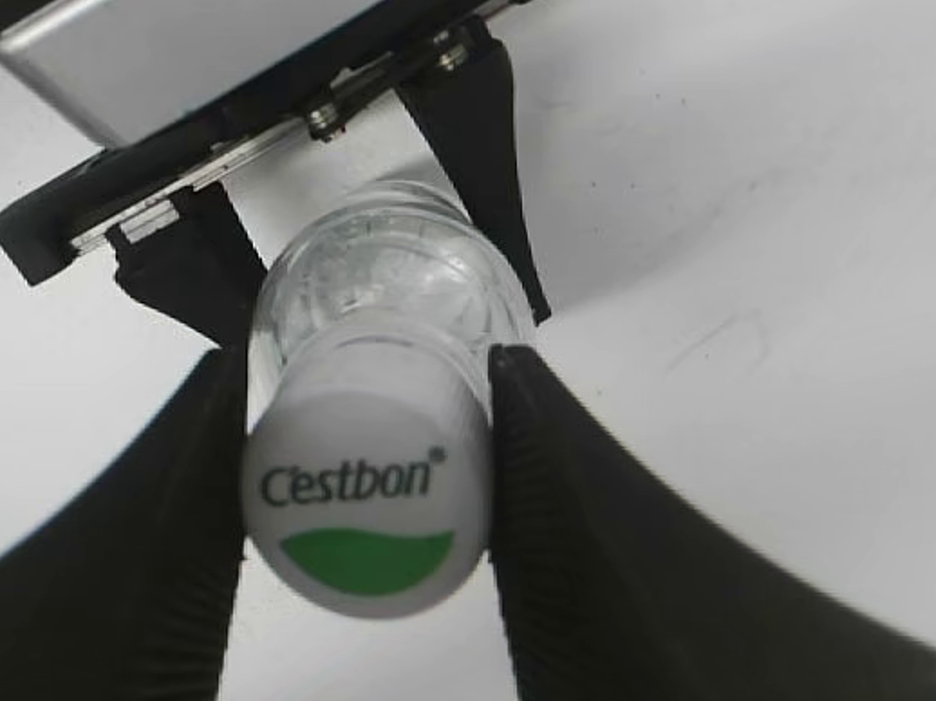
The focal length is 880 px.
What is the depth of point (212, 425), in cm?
9.6
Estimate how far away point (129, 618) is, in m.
0.066
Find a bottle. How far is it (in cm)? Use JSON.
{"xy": [336, 367], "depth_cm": 10.7}
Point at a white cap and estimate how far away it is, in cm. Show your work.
Pixel: (369, 456)
Edges: (366, 336), (366, 616)
Size in the image = 616 - 336 = 280 px
True size: about 3.3 cm
Depth = focal length * true size / size in the image = 880 * 3.3 / 280 = 10.4 cm
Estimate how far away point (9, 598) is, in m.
0.067
